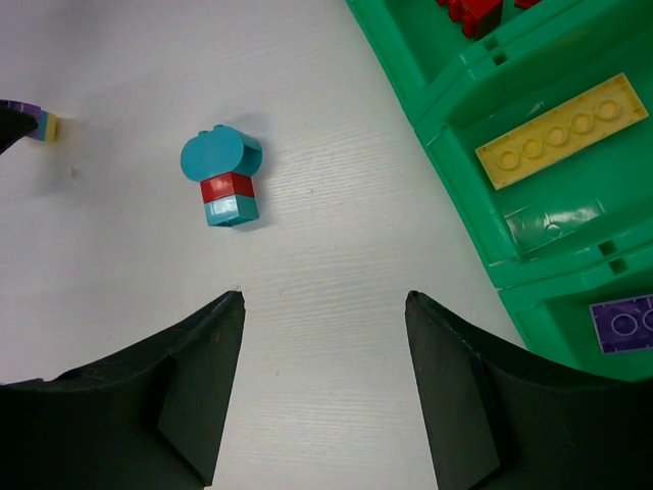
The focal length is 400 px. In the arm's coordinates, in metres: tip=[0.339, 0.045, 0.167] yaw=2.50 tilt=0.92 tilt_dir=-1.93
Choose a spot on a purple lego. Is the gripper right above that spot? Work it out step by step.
Purple lego: at (624, 321)
Going straight down, the gripper lands at: (401, 273)
Offset right in the picture ≈ 0.136 m
Offset up in the picture ≈ -0.025 m
Picture right, in the arm's axes = (cos(yaw), sin(yaw)) = (cos(2.50), sin(2.50)) = (-0.801, 0.598)
Picture up, in the arm's axes = (-sin(yaw), cos(yaw)) = (-0.598, -0.801)
Move = offset right · picture right + offset up · picture up = 0.136 · (-0.801, 0.598) + (-0.025) · (-0.598, -0.801) = (-0.094, 0.101) m
New position = tip + move = (0.339, 0.045) + (-0.094, 0.101) = (0.245, 0.146) m
Distance to move = √((-0.094)² + 0.101²) = 0.138 m
Lined up (within 0.02 m)? 0.138 ≥ 0.02, so no
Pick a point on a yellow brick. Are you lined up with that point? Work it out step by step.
Yellow brick: at (610, 106)
Going straight down, the gripper lands at: (401, 273)
Offset right in the picture ≈ 0.133 m
Offset up in the picture ≈ 0.106 m
Picture right, in the arm's axes = (cos(yaw), sin(yaw)) = (cos(2.50), sin(2.50)) = (-0.801, 0.598)
Picture up, in the arm's axes = (-sin(yaw), cos(yaw)) = (-0.598, -0.801)
Move = offset right · picture right + offset up · picture up = 0.133 · (-0.801, 0.598) + 0.106 · (-0.598, -0.801) = (-0.170, -0.005) m
New position = tip + move = (0.339, 0.045) + (-0.170, -0.005) = (0.169, 0.040) m
Distance to move = √((-0.170)² + (-0.005)²) = 0.170 m
Lined up (within 0.02 m)? 0.170 ≥ 0.02, so no
